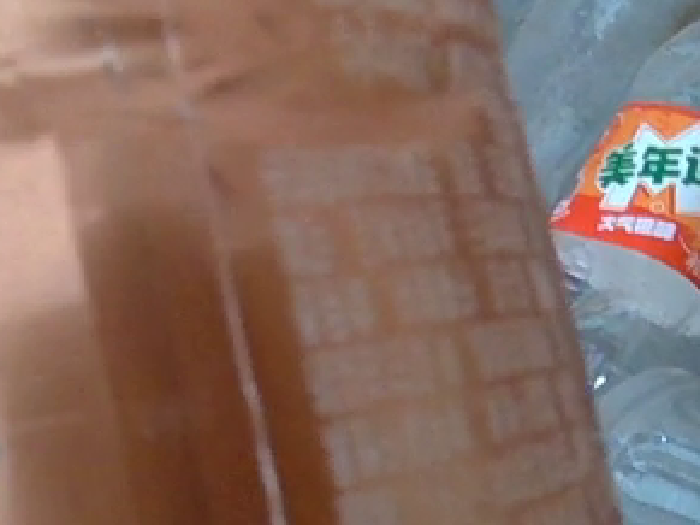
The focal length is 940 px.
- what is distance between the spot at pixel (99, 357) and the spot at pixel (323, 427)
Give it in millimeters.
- 10mm
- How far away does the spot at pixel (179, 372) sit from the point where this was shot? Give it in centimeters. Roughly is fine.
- 4cm
